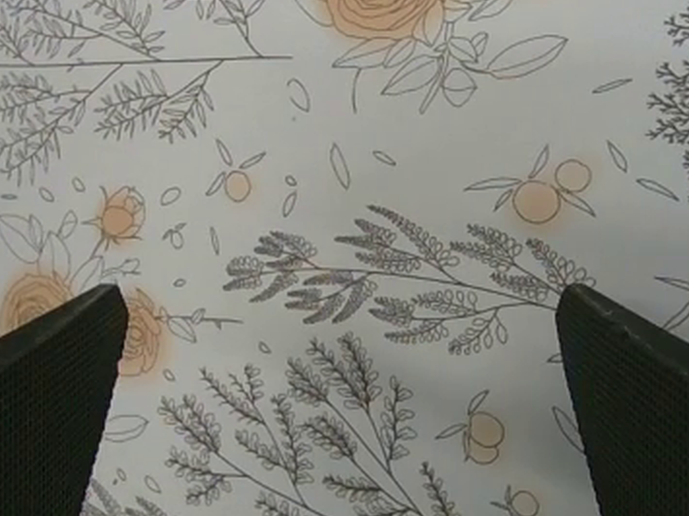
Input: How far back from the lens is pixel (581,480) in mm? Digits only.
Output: 189
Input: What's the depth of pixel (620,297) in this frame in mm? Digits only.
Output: 182
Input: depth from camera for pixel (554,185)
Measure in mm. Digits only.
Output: 186
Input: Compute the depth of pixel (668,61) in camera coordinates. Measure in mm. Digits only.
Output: 172
